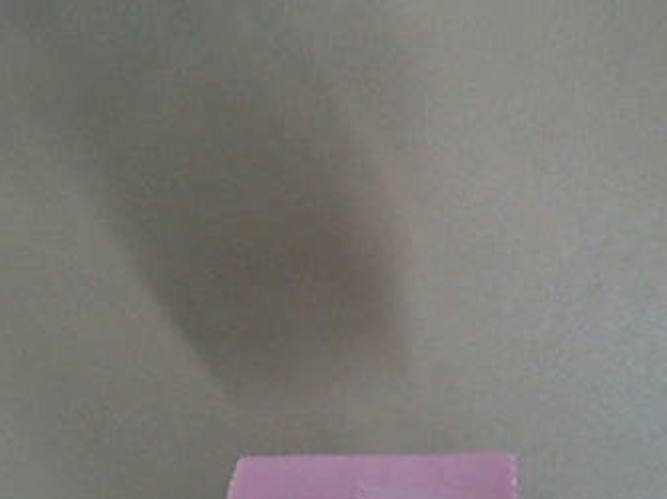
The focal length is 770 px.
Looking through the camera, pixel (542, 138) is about 9.7 in away.
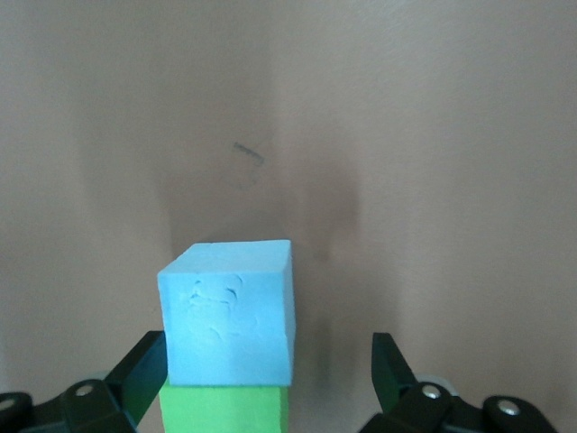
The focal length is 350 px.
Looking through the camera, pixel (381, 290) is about 8.7 in away.
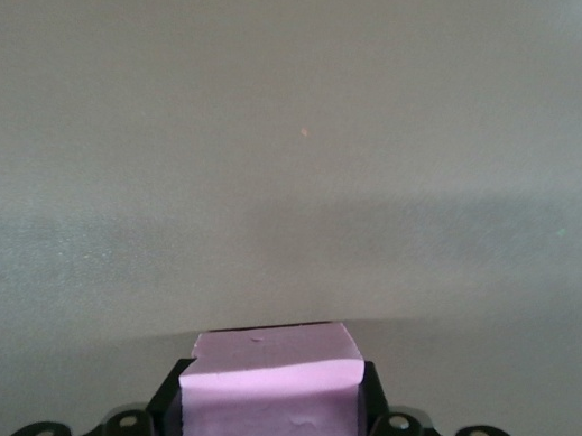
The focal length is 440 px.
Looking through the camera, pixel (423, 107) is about 8.1 in away.
